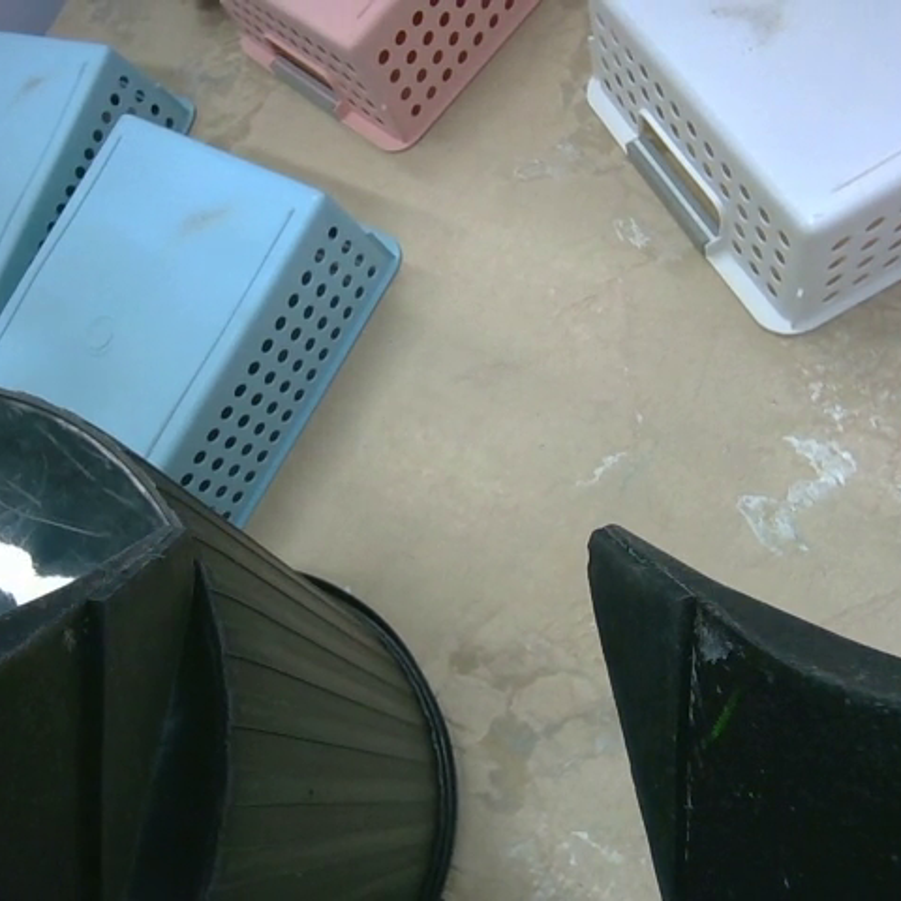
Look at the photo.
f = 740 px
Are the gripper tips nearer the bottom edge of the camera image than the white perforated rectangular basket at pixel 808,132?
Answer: Yes.
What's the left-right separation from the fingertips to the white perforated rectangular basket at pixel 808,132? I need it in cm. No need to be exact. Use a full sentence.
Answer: Measured sideways from the fingers, the position of the white perforated rectangular basket at pixel 808,132 is 17 centimeters to the right.
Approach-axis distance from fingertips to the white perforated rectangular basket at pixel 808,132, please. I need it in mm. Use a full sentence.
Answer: Measured along the approach axis, the fingertips are short of the white perforated rectangular basket at pixel 808,132 by 214 millimeters.
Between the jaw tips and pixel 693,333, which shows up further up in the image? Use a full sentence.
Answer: Pixel 693,333 is further up in the image.
